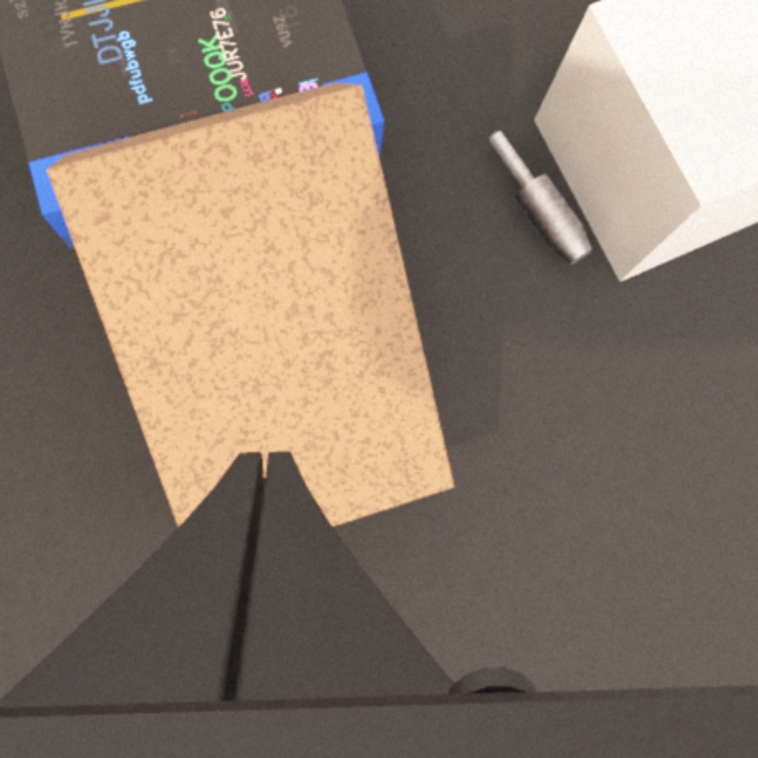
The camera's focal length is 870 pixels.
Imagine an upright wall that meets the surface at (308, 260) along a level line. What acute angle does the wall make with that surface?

58°

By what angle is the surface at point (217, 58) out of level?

0°

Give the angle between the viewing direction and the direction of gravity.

12°

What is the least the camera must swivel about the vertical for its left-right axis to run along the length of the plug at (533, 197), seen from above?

57°

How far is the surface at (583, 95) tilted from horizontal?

90°

